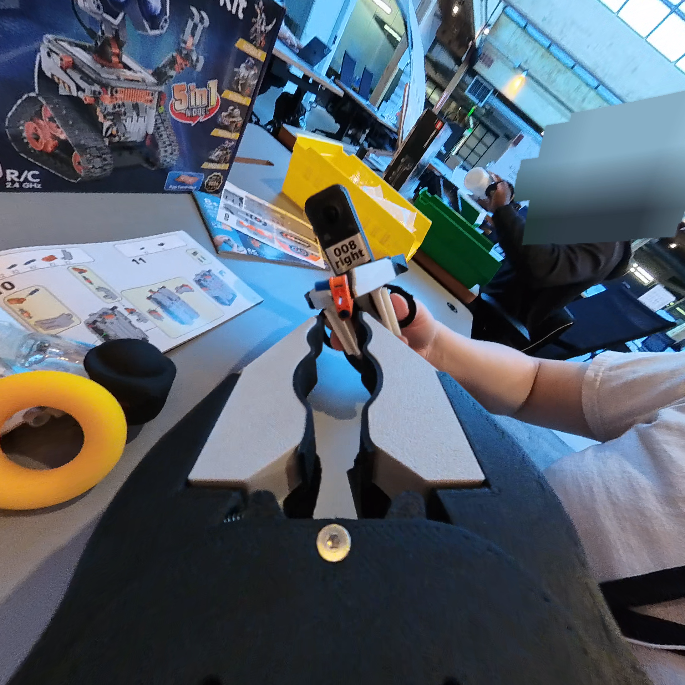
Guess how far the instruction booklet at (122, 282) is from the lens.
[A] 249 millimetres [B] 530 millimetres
A
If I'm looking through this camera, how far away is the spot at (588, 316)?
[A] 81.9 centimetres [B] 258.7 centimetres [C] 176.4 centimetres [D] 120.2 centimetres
D
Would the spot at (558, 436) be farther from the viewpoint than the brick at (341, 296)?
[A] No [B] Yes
B
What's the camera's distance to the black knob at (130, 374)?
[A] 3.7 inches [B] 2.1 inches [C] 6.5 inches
C
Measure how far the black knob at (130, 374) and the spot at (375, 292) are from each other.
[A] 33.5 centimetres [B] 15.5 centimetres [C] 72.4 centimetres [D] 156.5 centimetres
B
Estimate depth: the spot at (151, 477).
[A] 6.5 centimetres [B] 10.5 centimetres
A
